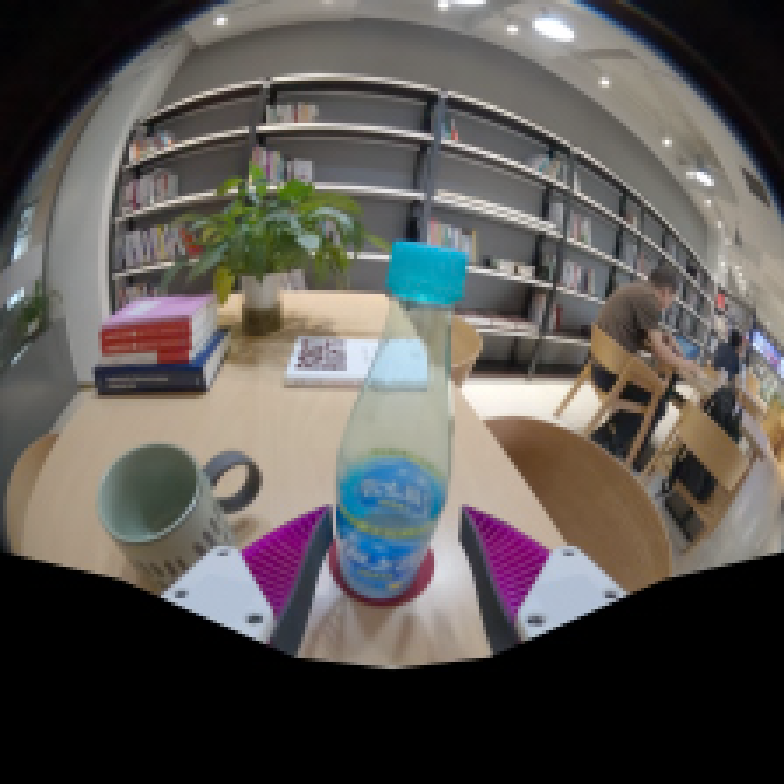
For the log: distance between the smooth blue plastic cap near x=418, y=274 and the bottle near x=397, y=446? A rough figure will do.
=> approx 7 centimetres
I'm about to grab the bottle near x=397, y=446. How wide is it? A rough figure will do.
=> The bottle near x=397, y=446: about 4 centimetres.
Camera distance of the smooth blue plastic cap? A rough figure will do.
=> I'd say 10 centimetres.
